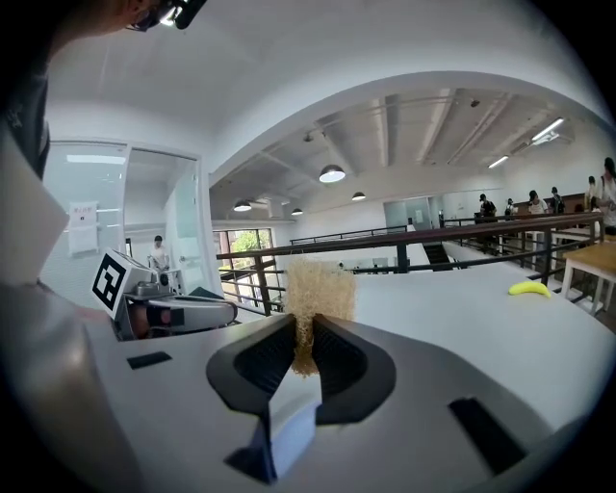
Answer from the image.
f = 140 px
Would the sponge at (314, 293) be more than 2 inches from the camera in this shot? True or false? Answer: true
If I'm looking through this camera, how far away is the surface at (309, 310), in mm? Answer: about 104 millimeters
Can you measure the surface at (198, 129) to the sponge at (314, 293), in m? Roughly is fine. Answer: about 2.84 meters
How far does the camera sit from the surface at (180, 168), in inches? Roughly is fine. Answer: about 58 inches
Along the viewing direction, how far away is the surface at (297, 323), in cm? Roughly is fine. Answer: about 10 centimeters
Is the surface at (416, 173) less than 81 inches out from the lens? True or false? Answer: false
